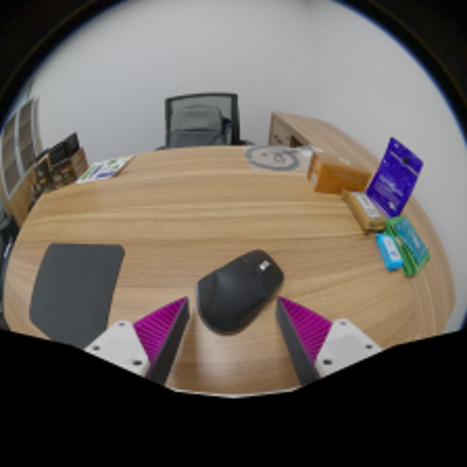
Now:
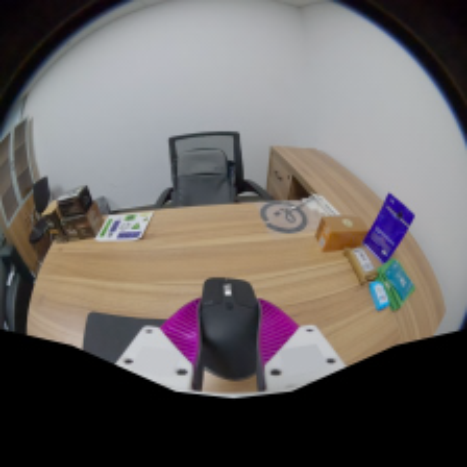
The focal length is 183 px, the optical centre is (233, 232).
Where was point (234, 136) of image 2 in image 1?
[232, 97]
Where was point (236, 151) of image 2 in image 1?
[234, 111]
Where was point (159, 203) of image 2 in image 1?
hidden
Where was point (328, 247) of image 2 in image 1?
[321, 186]
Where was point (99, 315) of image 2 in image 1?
[57, 246]
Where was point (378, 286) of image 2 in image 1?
[387, 239]
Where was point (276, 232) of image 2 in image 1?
[260, 168]
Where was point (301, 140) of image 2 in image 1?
[306, 112]
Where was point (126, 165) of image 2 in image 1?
[126, 132]
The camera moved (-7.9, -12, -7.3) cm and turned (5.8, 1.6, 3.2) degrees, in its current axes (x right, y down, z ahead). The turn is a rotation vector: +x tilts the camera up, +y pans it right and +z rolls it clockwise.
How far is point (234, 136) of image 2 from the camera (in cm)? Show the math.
Same point in image 1: (232, 97)
Lens distortion: too large to triangulate
Estimated depth: about 99.5 cm
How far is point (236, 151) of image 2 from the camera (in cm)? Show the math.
Same point in image 1: (234, 111)
Lens distortion: too large to triangulate
Estimated depth: about 100.9 cm
